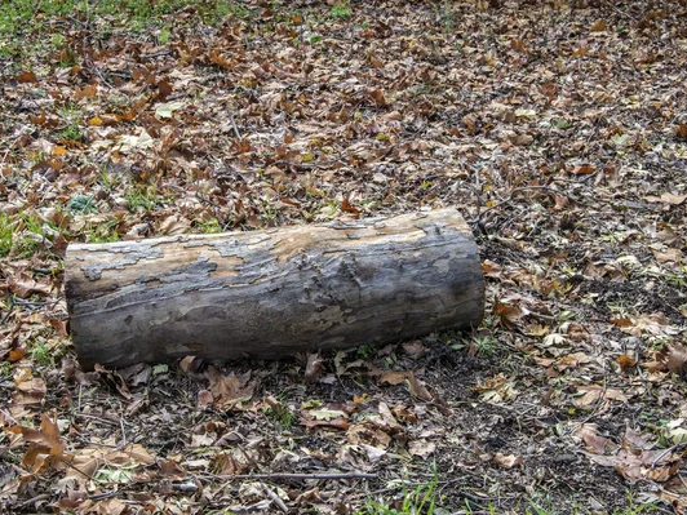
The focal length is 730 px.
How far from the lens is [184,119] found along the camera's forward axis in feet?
19.6

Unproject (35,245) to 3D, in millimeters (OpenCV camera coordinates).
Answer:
(-1833, -69, 4324)

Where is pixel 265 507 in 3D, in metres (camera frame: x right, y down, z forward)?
(-0.29, 0.93, 2.70)

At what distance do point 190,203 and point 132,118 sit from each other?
1587 mm

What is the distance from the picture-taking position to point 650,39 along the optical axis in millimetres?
7893

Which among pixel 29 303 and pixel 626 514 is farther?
pixel 29 303

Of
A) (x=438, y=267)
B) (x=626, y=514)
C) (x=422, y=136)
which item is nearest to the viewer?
(x=626, y=514)

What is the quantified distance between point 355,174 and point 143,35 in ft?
12.2

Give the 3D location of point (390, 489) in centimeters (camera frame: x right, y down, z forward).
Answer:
(18, 90, 282)

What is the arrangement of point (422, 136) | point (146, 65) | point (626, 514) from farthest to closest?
1. point (146, 65)
2. point (422, 136)
3. point (626, 514)

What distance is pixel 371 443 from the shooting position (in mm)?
3042

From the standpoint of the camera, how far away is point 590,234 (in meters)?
4.62

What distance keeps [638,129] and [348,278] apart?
369 centimetres

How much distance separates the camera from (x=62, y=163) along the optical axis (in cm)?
519

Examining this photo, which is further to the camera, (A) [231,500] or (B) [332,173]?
(B) [332,173]

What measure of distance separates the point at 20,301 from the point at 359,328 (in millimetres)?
1854

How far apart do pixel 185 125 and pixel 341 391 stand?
330 cm

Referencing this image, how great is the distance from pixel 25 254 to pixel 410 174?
2629 mm

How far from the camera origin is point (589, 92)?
6680 mm

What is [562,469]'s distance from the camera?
294 centimetres

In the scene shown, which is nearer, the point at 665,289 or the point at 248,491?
the point at 248,491

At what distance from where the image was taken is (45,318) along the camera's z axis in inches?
147

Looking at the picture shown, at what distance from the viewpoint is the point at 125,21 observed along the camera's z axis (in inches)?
315
